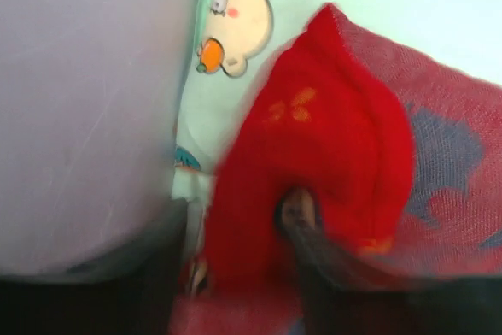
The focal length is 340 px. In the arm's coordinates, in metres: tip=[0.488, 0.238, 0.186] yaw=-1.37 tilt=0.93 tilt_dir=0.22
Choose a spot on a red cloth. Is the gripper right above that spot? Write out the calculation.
Red cloth: at (324, 129)
Spot straight below the gripper: (244, 204)
Gap right in the image ≈ 0.044 m
Gap up in the image ≈ 0.041 m
Image right, in the arm's axes = (cos(yaw), sin(yaw)) = (cos(-1.37), sin(-1.37)) = (0.199, -0.980)
Image up, in the arm's axes = (-sin(yaw), cos(yaw)) = (0.980, 0.199)
Move = gap right × image right + gap up × image up = 0.044 × (0.199, -0.980) + 0.041 × (0.980, 0.199) = (0.049, -0.035) m
New position = tip + move = (0.488, 0.238) + (0.049, -0.035) = (0.537, 0.203) m
Distance to move = √(0.049² + (-0.035)²) = 0.060 m
Lined up (within 0.02 m)? 0.060 ≥ 0.02, so no
